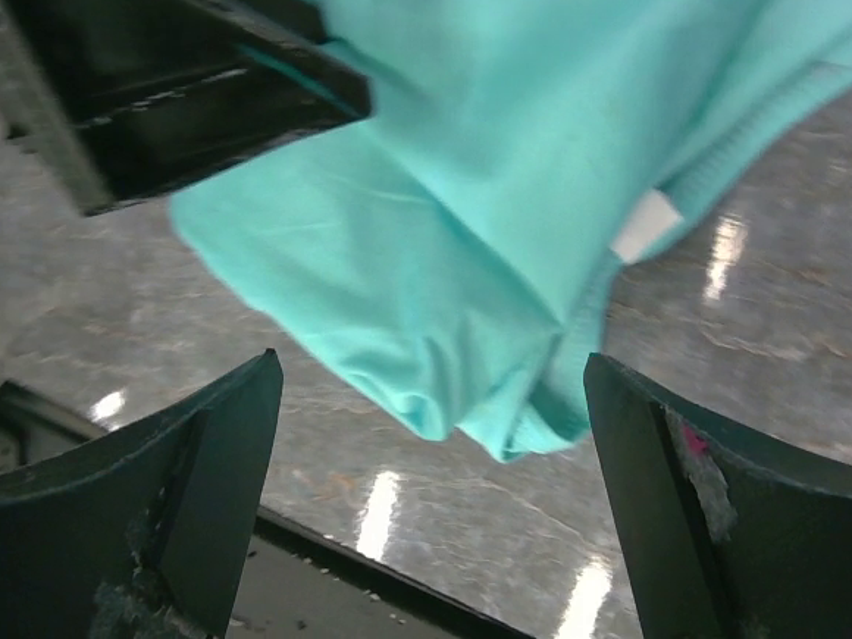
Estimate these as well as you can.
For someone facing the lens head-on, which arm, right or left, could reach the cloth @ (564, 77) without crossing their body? left
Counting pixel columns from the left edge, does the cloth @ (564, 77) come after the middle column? yes
